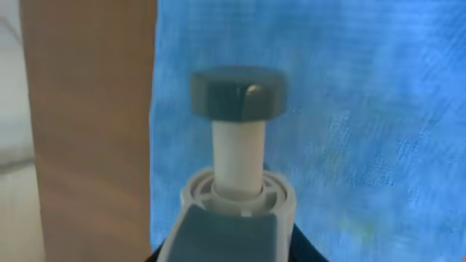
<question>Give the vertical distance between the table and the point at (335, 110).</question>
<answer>0.0 centimeters.</answer>
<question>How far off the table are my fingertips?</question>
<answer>12.7 centimeters.</answer>
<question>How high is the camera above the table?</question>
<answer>21.0 centimeters.</answer>
